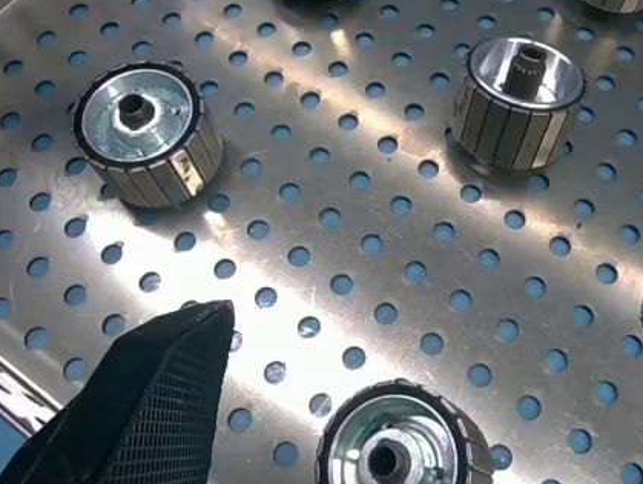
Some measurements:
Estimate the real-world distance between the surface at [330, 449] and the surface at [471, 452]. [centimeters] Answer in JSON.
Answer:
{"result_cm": 3.4}
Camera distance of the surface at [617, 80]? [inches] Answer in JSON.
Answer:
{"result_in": 8.5}
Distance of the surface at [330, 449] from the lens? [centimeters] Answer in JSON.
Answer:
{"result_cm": 14.8}
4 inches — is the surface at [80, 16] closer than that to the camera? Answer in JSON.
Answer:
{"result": false}
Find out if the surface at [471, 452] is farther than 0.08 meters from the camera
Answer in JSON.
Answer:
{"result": true}
